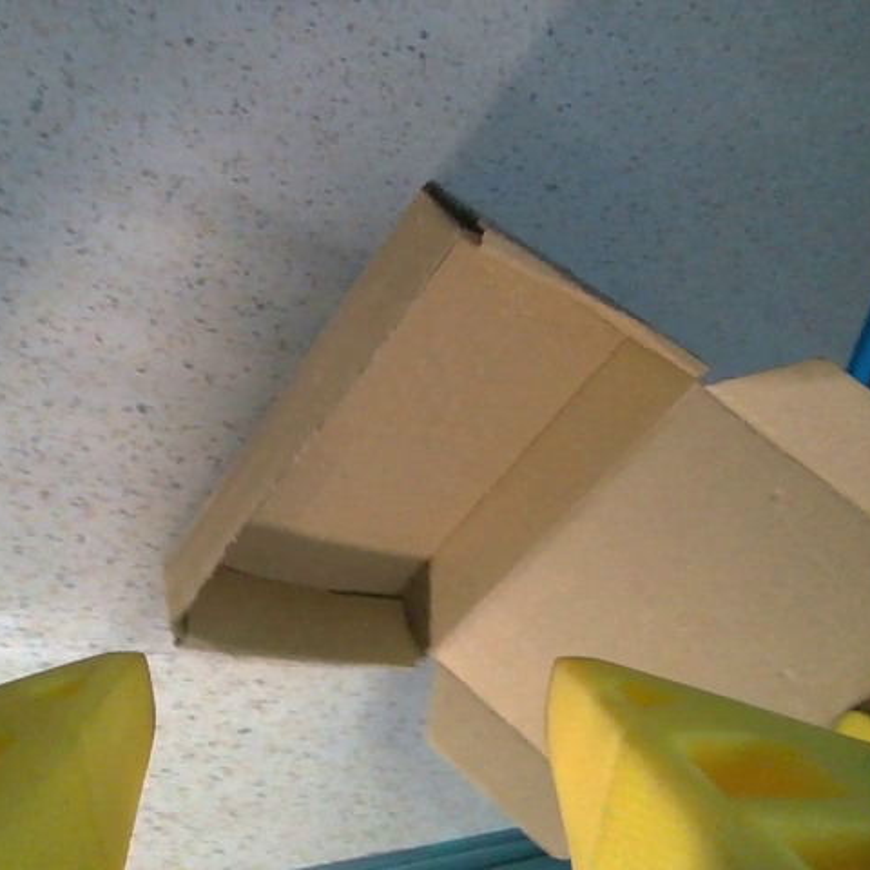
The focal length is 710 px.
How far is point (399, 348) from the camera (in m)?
0.285
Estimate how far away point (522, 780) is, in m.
0.364
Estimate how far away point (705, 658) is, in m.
0.318
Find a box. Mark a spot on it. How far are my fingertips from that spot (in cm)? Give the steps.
Where the fingertips would meet: at (348, 693), depth ≈ 9.3 cm
Box: at (497, 481), depth ≈ 35.4 cm
Ahead = object depth − fingertip depth = 35.4 − 9.3 = 26.1 cm
Right of the fingertips ≈ 7.8 cm
Down from the fingertips ≈ -1.1 cm
Total distance = √(ahead² + right² + down²) = √(26.1² + 7.8² + (-1.1)²) = 27.3 cm
